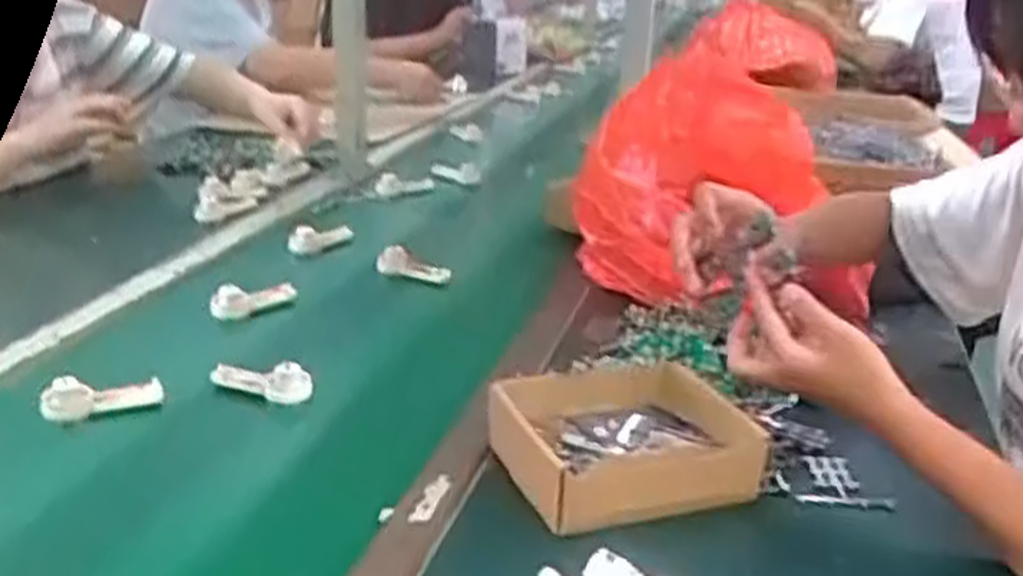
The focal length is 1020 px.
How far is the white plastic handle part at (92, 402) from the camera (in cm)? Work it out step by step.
Edges: (39, 399), (164, 399)
Actual span: about 10.1 cm
Apparent span = 164 - 39 = 125 px
Depth = focal length * actual span / apparent span = 1020 * 10.1 / 125 = 82.4 cm
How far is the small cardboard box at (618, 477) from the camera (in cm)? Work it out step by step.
Edges: (500, 463), (767, 433)
Actual span: about 20.3 cm
Apparent span = sqrt((767 - 500)^2 + (463 - 433)^2) = 269 px
Depth = focal length * actual span / apparent span = 1020 * 20.3 / 269 = 77.0 cm
